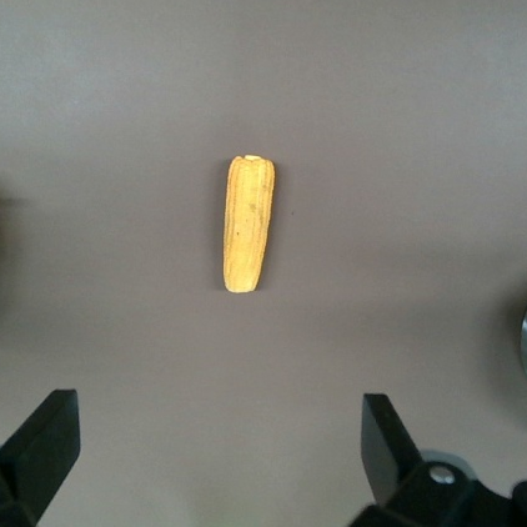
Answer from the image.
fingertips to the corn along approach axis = 0.371 m
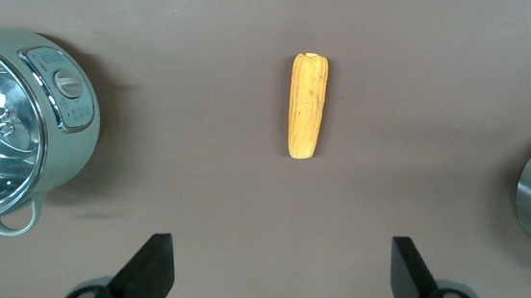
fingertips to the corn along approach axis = 0.373 m
